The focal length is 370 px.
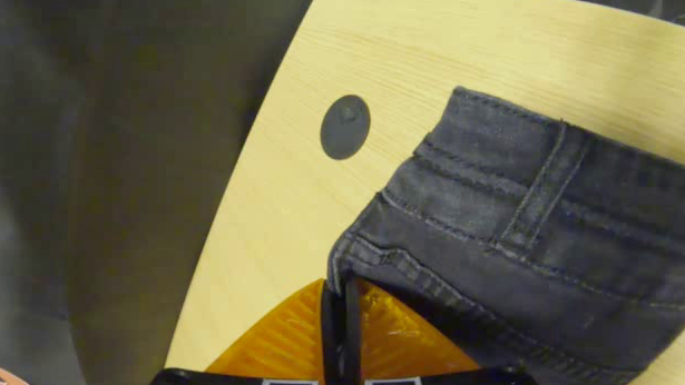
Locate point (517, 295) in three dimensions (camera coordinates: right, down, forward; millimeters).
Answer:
(67, 48, 123)

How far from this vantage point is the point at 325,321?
113mm

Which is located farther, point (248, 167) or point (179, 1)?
point (248, 167)

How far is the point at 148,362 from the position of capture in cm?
49.2

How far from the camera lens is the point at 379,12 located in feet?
0.897

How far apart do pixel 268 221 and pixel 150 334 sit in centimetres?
33.4

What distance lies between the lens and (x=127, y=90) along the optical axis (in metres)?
0.268

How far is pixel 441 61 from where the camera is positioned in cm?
22.4

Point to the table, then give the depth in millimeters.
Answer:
(426, 47), 235 millimeters

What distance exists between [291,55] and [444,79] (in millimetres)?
208

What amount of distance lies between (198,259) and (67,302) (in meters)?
0.195

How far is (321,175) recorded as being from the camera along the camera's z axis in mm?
300

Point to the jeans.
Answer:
(558,225)

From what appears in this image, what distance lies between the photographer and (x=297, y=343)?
99 millimetres

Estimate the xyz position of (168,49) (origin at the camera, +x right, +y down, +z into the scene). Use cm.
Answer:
(-16.0, -14.1, 27.2)

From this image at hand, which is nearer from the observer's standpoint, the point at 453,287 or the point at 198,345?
the point at 453,287

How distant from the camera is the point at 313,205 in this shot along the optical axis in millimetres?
302

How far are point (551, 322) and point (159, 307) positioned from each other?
0.484m

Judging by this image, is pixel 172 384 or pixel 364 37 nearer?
pixel 172 384
